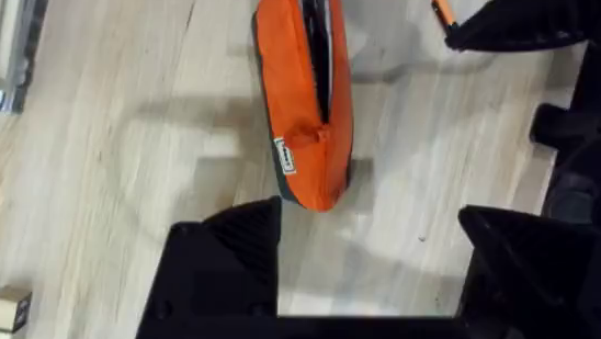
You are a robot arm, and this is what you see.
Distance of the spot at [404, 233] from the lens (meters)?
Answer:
0.465 m, roughly.
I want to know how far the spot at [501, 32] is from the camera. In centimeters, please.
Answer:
Somewhere near 20.2 cm.
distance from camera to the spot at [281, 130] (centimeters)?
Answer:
Estimated at 38.8 cm.
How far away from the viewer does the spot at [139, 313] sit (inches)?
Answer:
The camera is 16.7 in from the spot at [139, 313].
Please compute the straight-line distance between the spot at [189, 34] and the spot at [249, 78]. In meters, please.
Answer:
I'd say 0.077 m.
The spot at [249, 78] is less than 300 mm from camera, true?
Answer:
no
